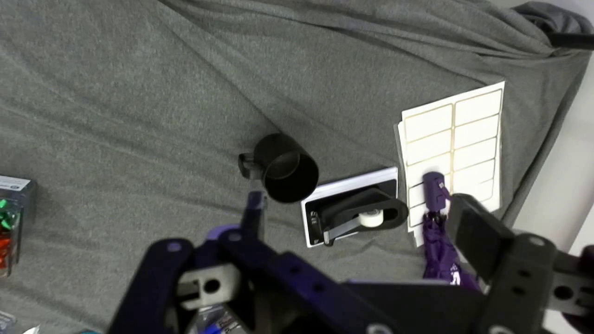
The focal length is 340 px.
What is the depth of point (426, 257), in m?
0.742
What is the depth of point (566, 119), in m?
0.690
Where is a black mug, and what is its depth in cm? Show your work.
Location: (287, 171)
Edges: (256, 145), (308, 195)
Apparent size = √((308 − 256)² + (195 − 145)²) = 72 px
Actual size ≈ 11.2 cm
Distance = focal length × actual size / apparent size = 340 × 11.2 / 72 = 52.9 cm
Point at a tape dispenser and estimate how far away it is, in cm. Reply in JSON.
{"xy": [366, 213], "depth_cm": 57.3}
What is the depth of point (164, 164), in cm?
51.7
